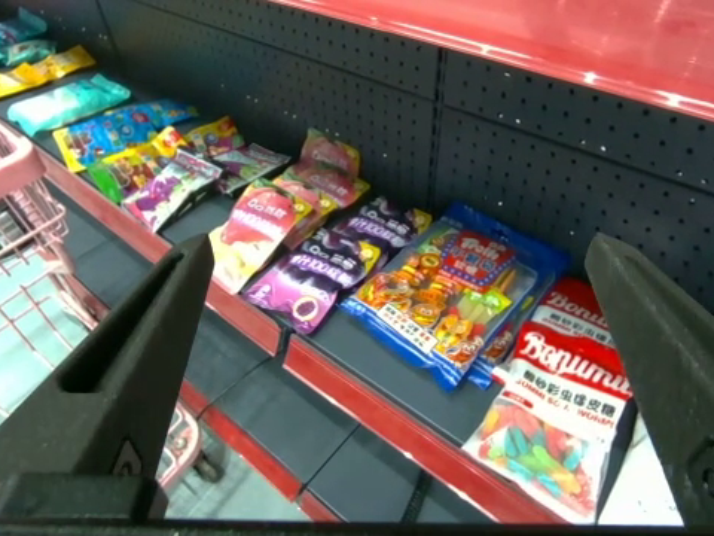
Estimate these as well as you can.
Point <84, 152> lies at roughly 0.838 metres from the camera.
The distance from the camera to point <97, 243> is 1.316 metres.
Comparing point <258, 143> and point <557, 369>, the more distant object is point <258, 143>.
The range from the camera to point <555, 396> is 0.475 metres.
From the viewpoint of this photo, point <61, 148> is 0.851 metres away.
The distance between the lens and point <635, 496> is 0.426 metres.
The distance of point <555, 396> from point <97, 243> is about 1.237 metres.
